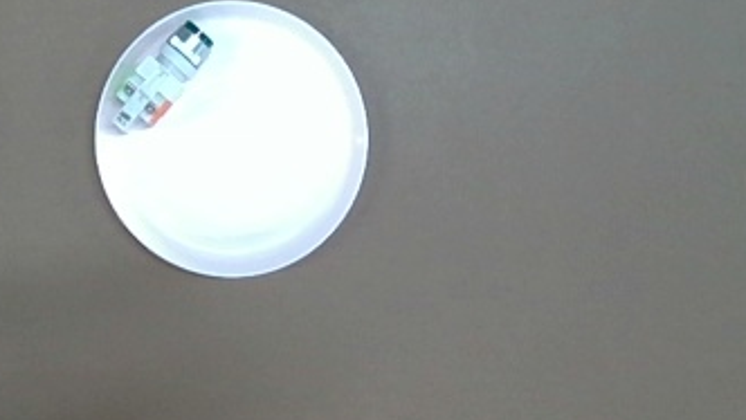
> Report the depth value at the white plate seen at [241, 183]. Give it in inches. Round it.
Somewhere near 24 inches.
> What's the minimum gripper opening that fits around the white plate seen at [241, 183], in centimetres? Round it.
I'd estimate 18 centimetres.
